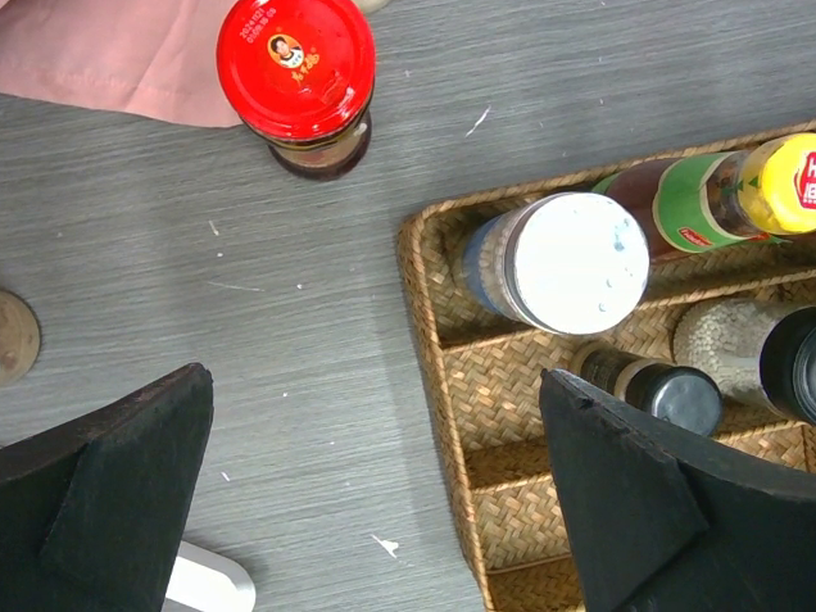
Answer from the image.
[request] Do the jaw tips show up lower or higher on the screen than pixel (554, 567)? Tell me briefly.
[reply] The jaw tips are higher in the camera image.
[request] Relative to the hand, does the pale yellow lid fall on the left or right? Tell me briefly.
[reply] It's right for the pale yellow lid.
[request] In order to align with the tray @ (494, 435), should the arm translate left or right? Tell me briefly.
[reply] Hmm, right.
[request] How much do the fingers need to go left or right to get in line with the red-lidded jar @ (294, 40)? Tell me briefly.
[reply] Estimate: 3.4 cm to the left.
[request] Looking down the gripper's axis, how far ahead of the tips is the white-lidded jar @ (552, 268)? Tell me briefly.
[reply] Something like 7.0 cm.
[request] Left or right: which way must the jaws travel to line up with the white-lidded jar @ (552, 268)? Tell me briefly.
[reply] Right, that's it.
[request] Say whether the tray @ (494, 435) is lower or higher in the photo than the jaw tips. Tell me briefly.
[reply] In the photo, the tray @ (494, 435) appears lower than the jaw tips.
